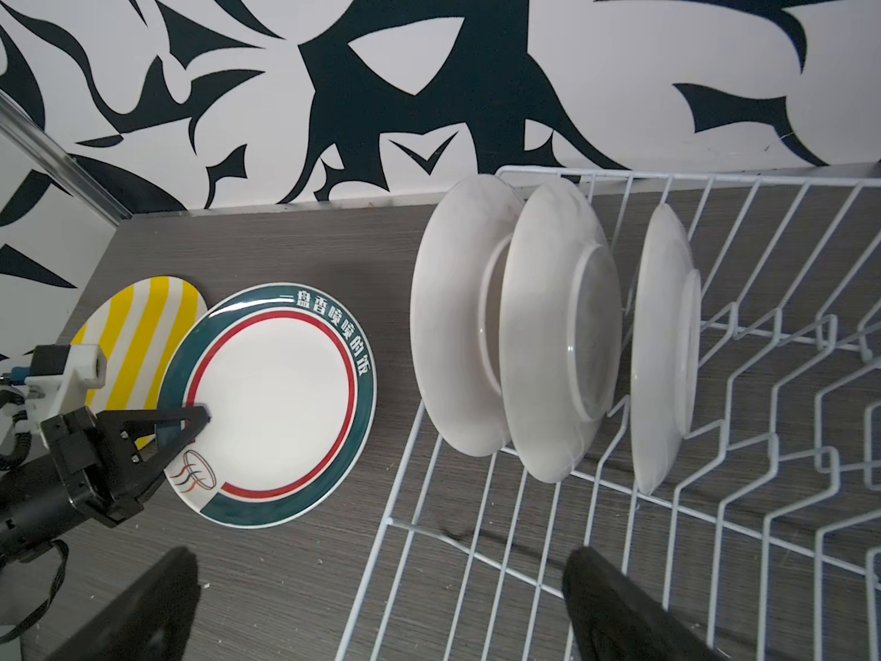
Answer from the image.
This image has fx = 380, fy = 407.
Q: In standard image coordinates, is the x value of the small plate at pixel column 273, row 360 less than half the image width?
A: yes
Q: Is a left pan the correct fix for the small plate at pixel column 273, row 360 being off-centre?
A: yes
